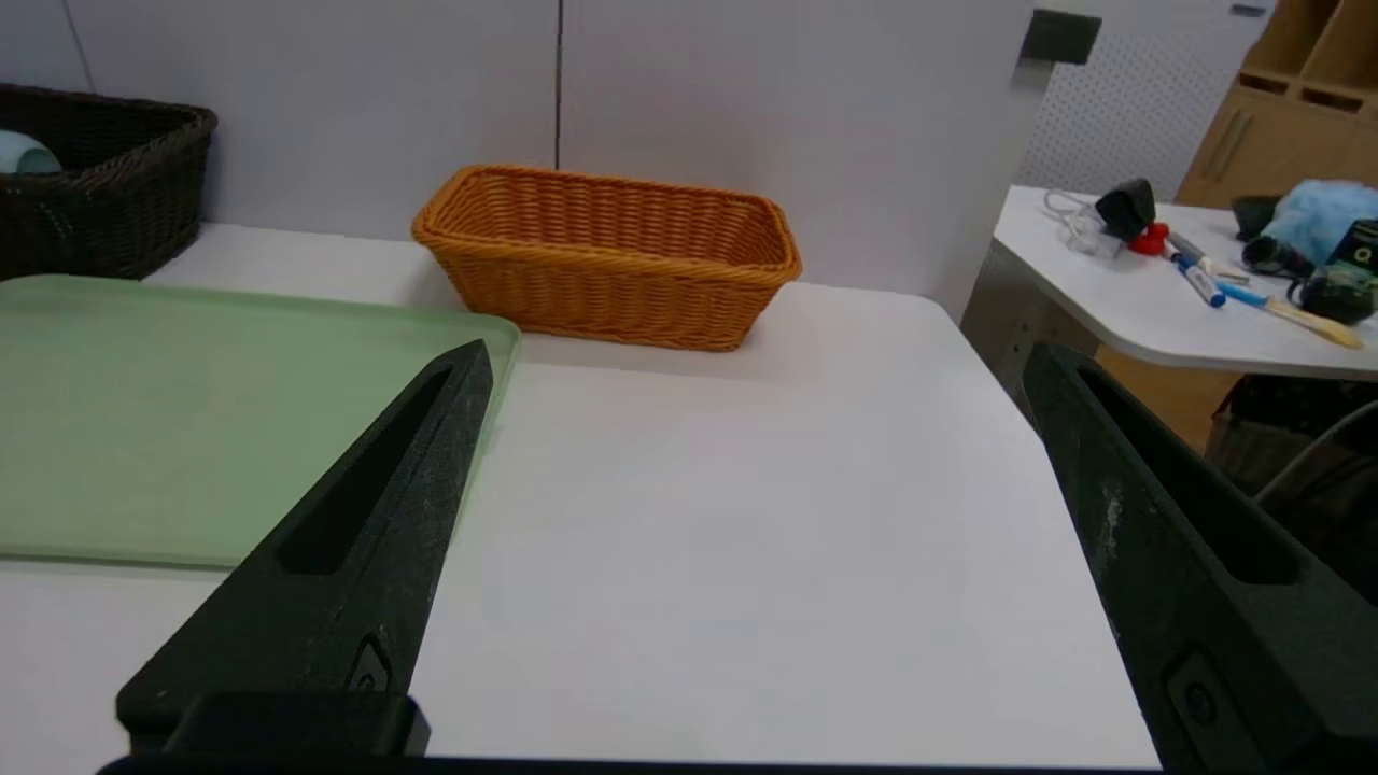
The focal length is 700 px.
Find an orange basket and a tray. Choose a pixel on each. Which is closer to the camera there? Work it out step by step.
Orange basket: at (613, 280), depth ≈ 52.3 cm
Tray: at (160, 409), depth ≈ 42.8 cm
Comparison: 42.8 < 52.3
Answer: tray
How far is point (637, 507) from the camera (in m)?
0.414
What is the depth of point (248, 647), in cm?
6.3
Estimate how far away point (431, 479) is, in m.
0.093
